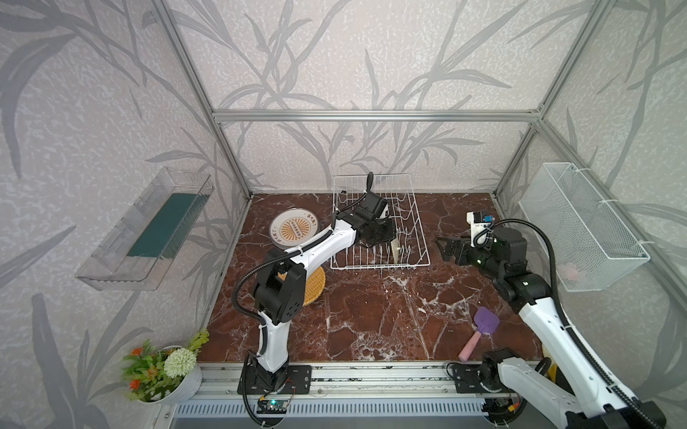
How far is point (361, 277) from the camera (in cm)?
96.2
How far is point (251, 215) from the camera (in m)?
1.161
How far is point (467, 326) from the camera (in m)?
0.854
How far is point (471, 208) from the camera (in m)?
1.182
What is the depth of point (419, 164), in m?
1.174
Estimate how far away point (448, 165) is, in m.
1.180
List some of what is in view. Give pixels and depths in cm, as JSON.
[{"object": "purple pink spatula", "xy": [487, 321], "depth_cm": 85.6}]
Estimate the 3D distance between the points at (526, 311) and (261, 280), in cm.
52.3
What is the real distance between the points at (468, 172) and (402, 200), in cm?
33.1
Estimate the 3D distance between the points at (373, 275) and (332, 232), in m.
0.420
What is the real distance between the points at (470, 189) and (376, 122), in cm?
58.7
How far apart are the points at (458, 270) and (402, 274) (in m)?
0.212
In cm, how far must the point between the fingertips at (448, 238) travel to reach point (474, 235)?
11.5
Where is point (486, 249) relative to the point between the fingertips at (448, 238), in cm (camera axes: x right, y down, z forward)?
5.6, 1.6, -11.8
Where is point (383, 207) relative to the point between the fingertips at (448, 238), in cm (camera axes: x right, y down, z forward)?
-19.4, -9.2, -3.5
